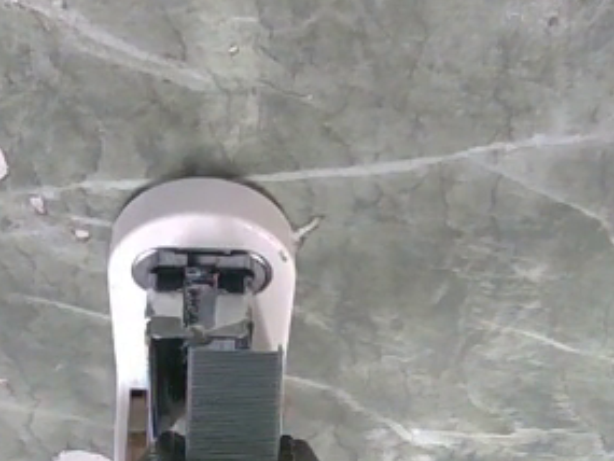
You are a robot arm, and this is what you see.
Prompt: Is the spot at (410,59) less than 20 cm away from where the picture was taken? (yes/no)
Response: Yes.

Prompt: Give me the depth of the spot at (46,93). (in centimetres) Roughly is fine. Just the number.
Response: 12

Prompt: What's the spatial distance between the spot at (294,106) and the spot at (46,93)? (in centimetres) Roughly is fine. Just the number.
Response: 3

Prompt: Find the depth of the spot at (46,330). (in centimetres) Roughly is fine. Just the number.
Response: 15

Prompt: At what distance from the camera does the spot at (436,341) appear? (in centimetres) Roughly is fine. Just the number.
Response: 16

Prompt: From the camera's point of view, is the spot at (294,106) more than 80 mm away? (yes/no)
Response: Yes.

